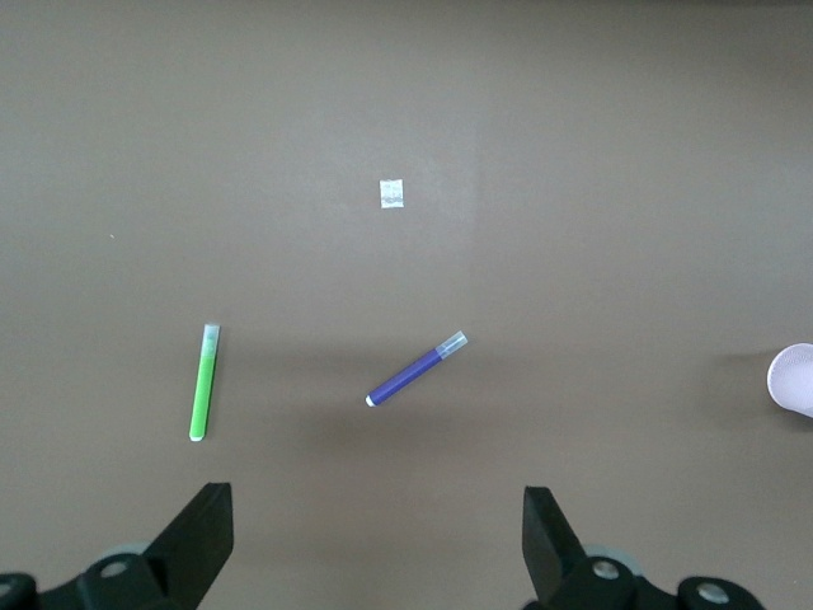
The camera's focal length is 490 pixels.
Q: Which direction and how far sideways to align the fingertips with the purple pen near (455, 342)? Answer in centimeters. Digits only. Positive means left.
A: -6.0
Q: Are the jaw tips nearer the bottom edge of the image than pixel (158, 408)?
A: yes
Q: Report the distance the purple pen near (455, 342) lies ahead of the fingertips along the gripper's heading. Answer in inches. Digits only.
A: 15.4
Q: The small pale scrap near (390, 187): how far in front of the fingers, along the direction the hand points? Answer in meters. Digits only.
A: 0.385
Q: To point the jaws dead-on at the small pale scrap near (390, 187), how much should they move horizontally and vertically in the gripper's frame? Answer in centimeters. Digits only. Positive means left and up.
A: (1.2, 16.2)
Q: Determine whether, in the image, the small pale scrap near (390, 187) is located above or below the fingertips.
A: above
